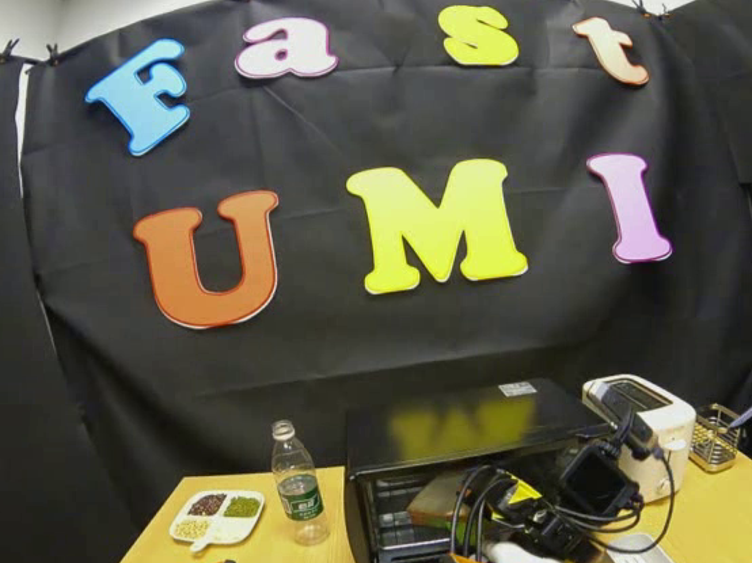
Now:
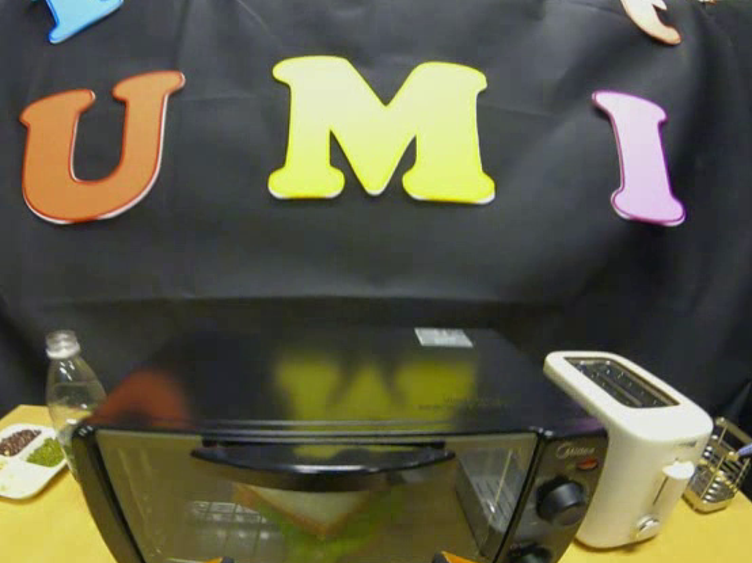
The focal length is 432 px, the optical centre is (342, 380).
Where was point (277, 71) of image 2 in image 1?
[349, 185]
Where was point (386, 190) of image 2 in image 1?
[450, 277]
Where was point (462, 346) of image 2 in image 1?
[529, 393]
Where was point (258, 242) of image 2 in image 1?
[363, 328]
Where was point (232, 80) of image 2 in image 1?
[316, 195]
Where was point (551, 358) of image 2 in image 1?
[584, 387]
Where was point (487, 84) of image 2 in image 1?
[508, 172]
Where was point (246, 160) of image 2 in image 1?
[342, 265]
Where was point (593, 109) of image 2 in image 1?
[589, 174]
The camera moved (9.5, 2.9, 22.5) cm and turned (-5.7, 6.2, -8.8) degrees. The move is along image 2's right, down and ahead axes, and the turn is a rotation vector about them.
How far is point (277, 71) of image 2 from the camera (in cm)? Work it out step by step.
Same point in image 1: (349, 185)
Lens distortion: too large to triangulate
Estimated depth ≈ 46.3 cm
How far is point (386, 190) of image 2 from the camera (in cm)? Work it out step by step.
Same point in image 1: (450, 277)
Lens distortion: too large to triangulate
Estimated depth ≈ 54.0 cm
